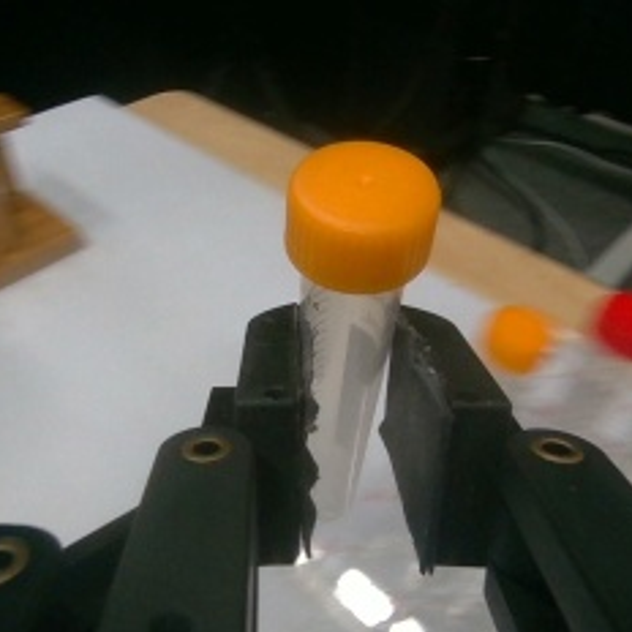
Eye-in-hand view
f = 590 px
I'm curious how wide the cap at <518, 333> is. (in centimetres) Reply in plain English.
roughly 1.8cm
